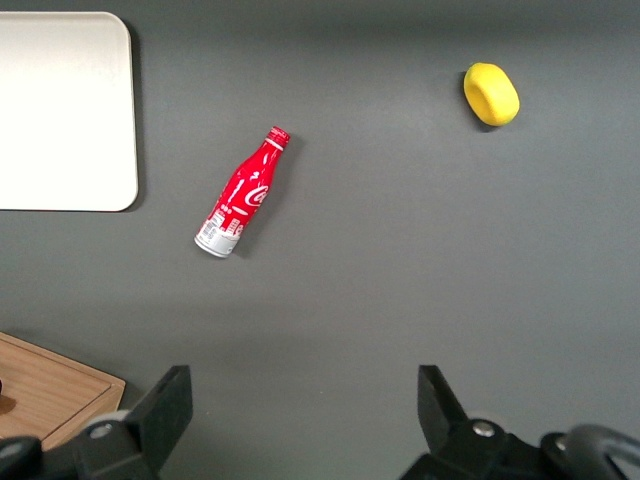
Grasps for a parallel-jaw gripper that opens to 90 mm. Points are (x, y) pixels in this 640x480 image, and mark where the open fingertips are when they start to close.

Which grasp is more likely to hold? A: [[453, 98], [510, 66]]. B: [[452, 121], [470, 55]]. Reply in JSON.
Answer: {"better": "A", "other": "slips"}

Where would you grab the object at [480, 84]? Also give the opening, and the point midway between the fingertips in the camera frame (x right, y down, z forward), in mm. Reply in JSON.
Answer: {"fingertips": [[459, 113], [519, 79]], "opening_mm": 87, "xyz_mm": [213, -187, 497]}

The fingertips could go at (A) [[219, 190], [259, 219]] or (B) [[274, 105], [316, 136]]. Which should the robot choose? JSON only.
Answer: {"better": "A", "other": "misses"}

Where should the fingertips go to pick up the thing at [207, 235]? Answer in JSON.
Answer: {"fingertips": [[226, 177], [270, 205]]}

